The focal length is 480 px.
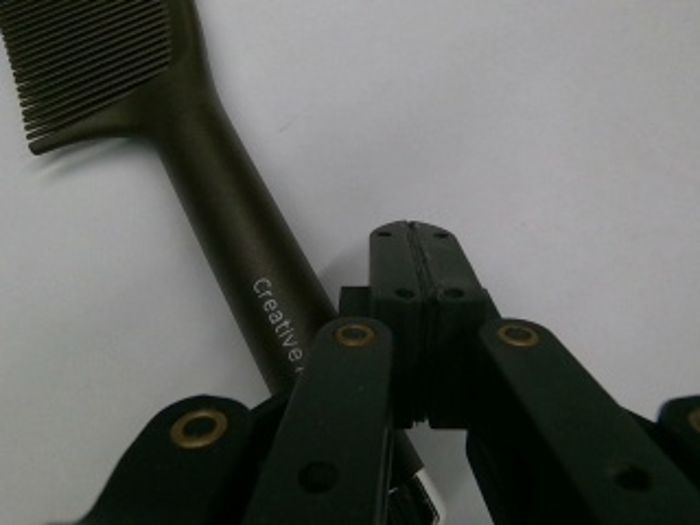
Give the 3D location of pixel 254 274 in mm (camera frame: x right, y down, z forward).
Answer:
(-17, 2, 88)

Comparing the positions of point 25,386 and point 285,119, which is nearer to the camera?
point 25,386

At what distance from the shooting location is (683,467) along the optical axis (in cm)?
5.2

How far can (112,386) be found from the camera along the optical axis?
0.102 metres

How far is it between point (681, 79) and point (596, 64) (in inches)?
1.06

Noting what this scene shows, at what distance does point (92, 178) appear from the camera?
12.0cm

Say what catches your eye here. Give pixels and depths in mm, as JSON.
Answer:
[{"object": "comb", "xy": [208, 187], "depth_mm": 98}]

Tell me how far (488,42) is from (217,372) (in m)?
0.120

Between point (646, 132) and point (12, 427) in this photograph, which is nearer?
point (12, 427)

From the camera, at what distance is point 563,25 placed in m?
0.144

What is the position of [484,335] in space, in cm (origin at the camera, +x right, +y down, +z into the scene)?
(2.0, 1.1, 6.9)

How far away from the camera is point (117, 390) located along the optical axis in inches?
3.99

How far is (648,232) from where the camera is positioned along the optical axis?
119 mm

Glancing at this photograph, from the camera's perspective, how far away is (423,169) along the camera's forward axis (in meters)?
0.124

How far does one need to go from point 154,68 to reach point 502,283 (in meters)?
0.099

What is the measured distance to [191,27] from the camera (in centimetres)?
11.6

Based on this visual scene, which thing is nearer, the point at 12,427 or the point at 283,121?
the point at 12,427
